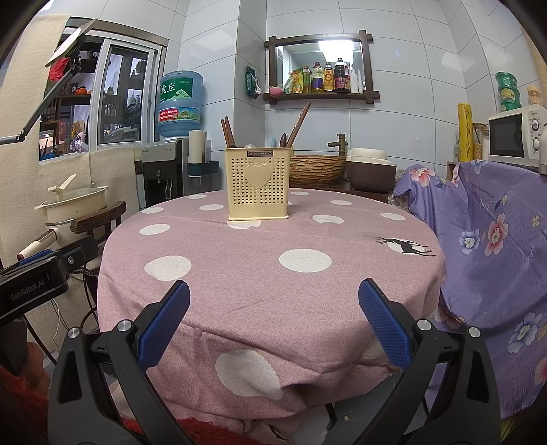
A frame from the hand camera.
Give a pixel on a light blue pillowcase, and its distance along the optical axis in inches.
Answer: I can't find the light blue pillowcase in this picture.
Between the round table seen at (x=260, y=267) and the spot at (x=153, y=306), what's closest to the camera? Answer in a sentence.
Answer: The round table seen at (x=260, y=267) and the spot at (x=153, y=306) differ in depth, and the closer of them is the spot at (x=153, y=306).
